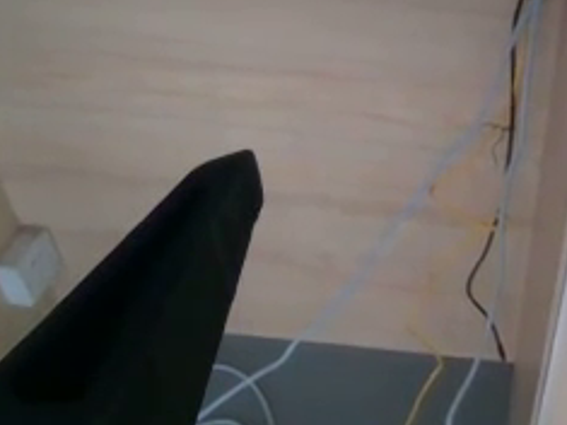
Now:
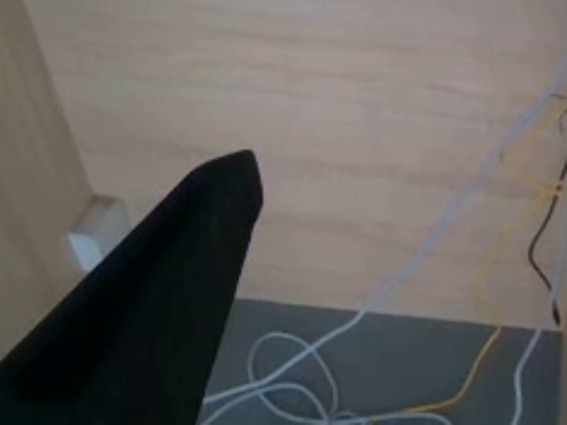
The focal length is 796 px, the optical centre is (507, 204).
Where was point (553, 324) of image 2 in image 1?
[498, 358]
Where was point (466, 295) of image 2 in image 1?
[412, 326]
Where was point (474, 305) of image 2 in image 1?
[420, 336]
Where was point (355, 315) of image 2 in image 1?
[291, 345]
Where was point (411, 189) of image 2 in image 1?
[346, 219]
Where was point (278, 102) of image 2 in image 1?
[201, 130]
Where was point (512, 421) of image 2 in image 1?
out of view
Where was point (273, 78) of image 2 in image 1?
[194, 105]
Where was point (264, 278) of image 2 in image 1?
hidden
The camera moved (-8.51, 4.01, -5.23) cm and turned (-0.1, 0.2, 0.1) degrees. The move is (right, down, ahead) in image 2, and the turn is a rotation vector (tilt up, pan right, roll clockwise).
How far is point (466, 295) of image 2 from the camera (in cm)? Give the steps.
Match in image 1: (412, 326)
Lens distortion: small
Without the rotation = (412, 326) rotated by (0.1, -0.2, -0.1) degrees = (409, 325)
Shift in x = 409 − 466 = -57 px
Pixels from centre = 409 − 507 = -98 px
Depth = (focal length × move right − pixels from centre × move ahead) / shift = (796 × (-8.51) − (-98) × (-5.23)) / (-57) = (-6773.96 − 512.54) / (-57) = -7286.5 / (-57) = 127.8 cm
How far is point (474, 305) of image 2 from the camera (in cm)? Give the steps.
Match in image 1: (420, 336)
Lens distortion: small
Without the rotation = (420, 336) rotated by (0.1, -0.2, -0.1) degrees = (417, 335)
Shift in x = 417 − 474 = -57 px
Pixels from centre = 417 − 507 = -90 px
Depth = (focal length × move right − pixels from centre × move ahead) / shift = (796 × (-8.51) − (-90) × (-5.23)) / (-57) = (-6773.96 − 470.7) / (-57) = -7244.66 / (-57) = 127.1 cm
